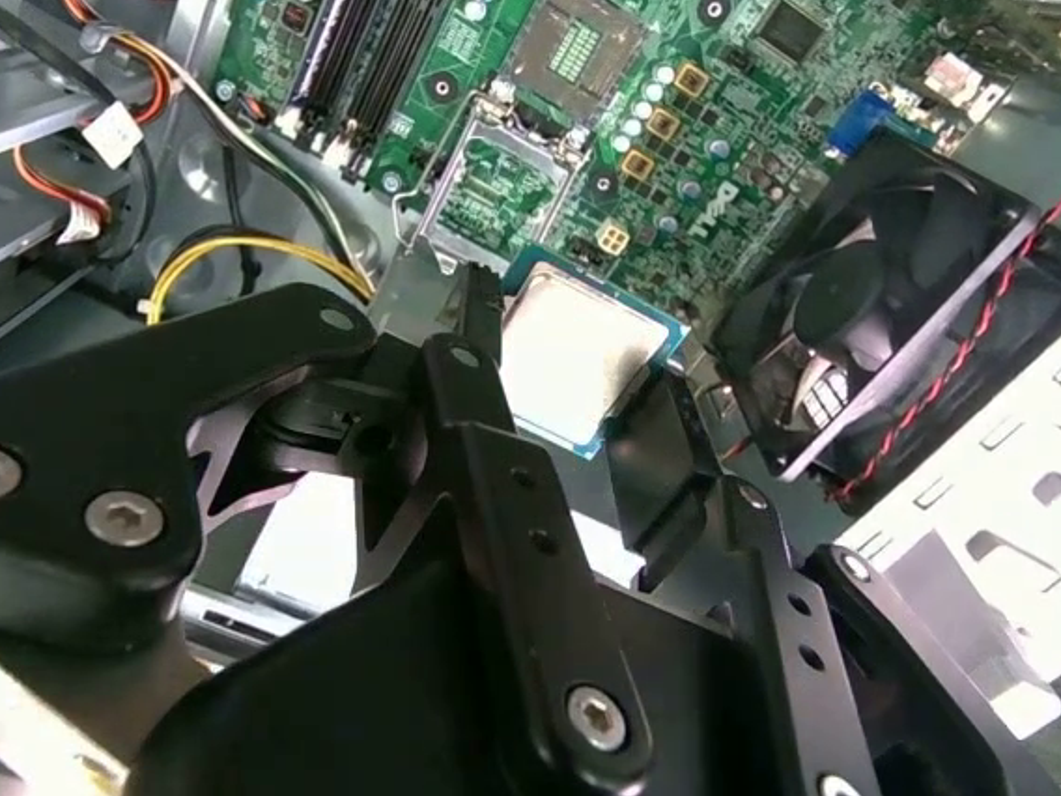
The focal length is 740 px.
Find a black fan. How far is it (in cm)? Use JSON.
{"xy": [888, 320], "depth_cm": 20.6}
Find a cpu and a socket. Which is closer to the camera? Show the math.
Cpu: at (574, 354), depth ≈ 15.2 cm
Socket: at (580, 42), depth ≈ 27.7 cm
Compare the depths: 15.2 < 27.7
Closer: cpu
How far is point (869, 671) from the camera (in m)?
0.11
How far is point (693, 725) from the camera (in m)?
0.08
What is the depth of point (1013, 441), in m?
0.18
